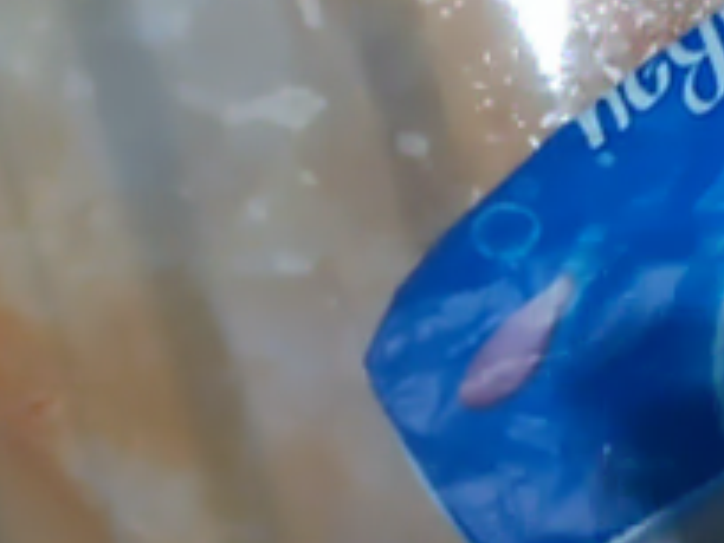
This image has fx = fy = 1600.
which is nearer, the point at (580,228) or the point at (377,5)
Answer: Measured from the camera, the closer of the point at (580,228) and the point at (377,5) is the point at (580,228).
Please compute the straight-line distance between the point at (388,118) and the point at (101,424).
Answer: As the crow flies, the point at (388,118) to the point at (101,424) is 71 mm.
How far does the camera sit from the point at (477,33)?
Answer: As far as I can tell, the point at (477,33) is 271 mm from the camera.
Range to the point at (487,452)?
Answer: From the viewpoint of this photo, the point at (487,452) is 229 mm away.
